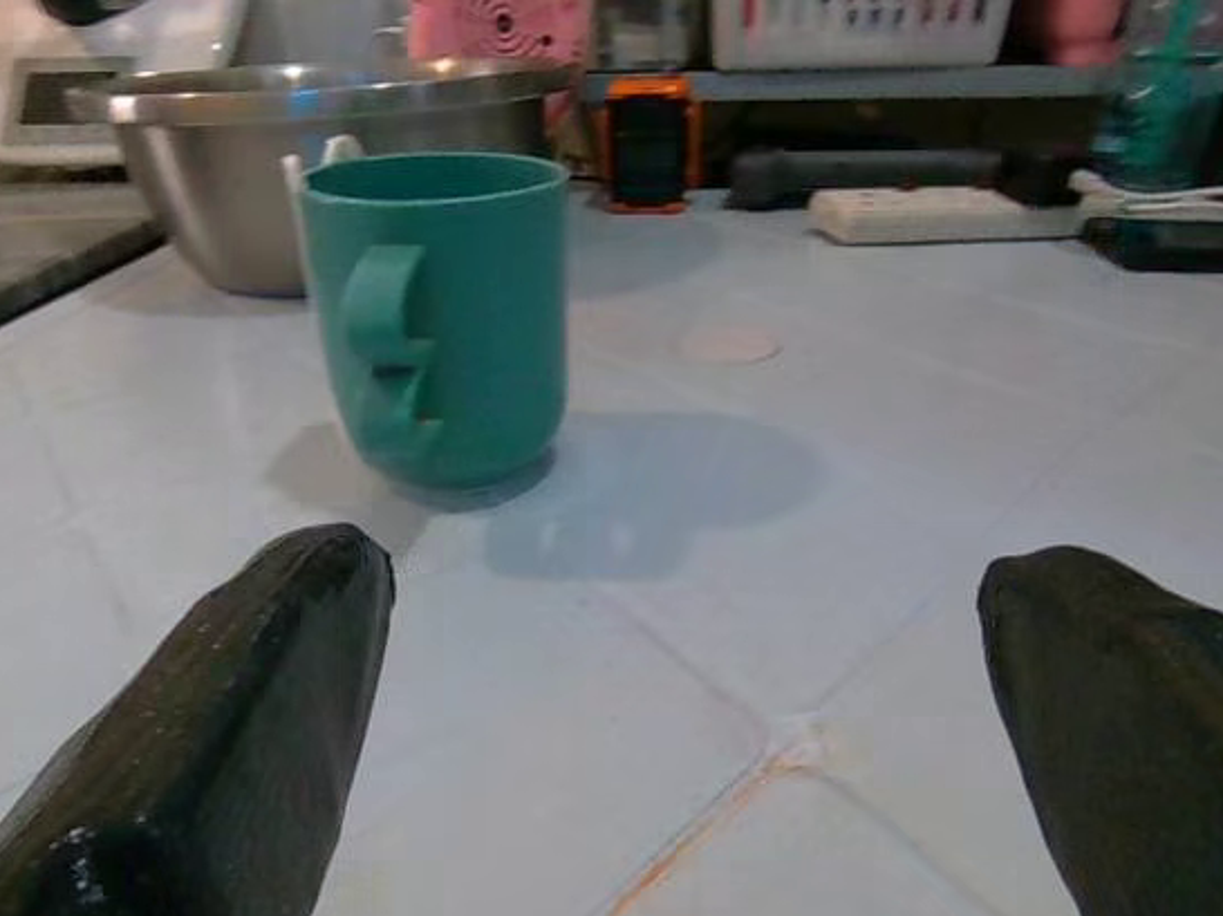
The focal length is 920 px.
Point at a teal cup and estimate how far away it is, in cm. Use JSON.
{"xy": [435, 251], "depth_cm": 24.2}
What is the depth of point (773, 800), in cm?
18.8
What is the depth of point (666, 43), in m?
0.72
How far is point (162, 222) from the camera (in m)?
0.51
